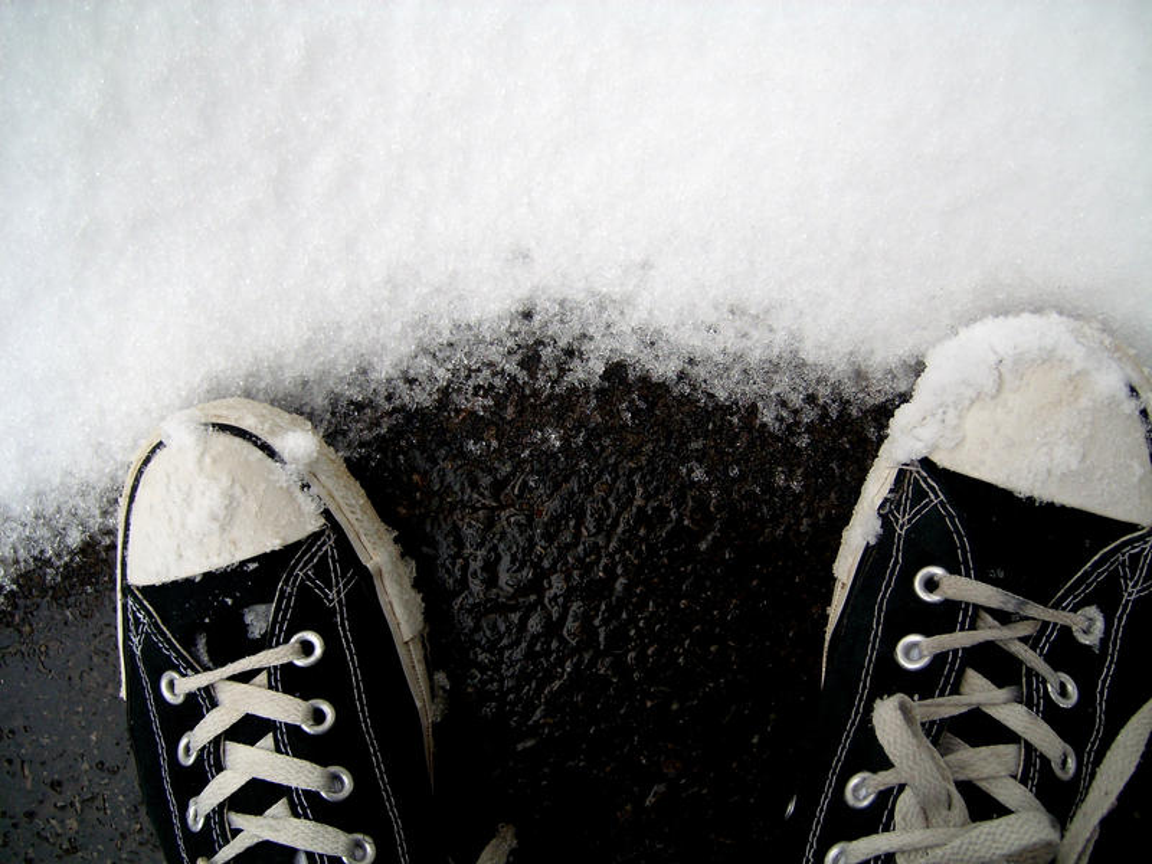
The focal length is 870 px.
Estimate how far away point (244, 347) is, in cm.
35.4
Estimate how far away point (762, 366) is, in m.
0.349
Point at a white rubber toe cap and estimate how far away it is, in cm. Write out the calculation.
Position in the image: (210, 504)
Endpoints: (127, 526), (298, 484)
Size in pixels = sqrt((298 - 127)^2 + (526 - 484)^2) = 176 px
Physical size ≈ 6.5 cm
Depth = focal length * physical size / size in pixels = 870 * 6.5 / 176 = 32.1 cm
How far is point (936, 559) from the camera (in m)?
0.321
